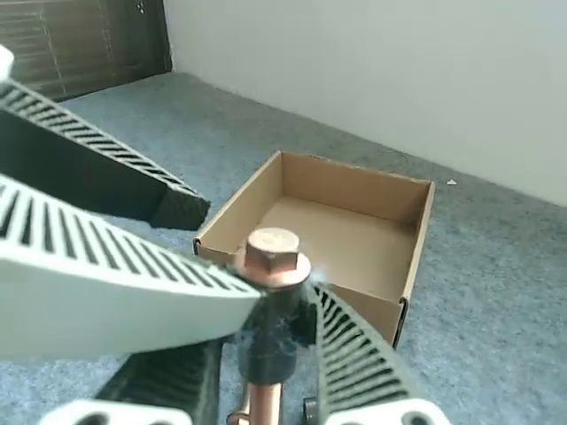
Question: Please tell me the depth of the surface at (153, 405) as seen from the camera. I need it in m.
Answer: I'd estimate 0.076 m.

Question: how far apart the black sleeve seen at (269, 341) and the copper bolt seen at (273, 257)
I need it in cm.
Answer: It comes to 2.7 cm.

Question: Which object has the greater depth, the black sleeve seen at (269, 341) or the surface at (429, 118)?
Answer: The surface at (429, 118) is the farther one.

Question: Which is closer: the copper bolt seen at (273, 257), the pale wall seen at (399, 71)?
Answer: The copper bolt is nearer the lens.

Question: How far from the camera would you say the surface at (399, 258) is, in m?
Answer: Depth: 0.344 m.

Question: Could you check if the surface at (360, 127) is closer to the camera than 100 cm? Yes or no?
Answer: yes

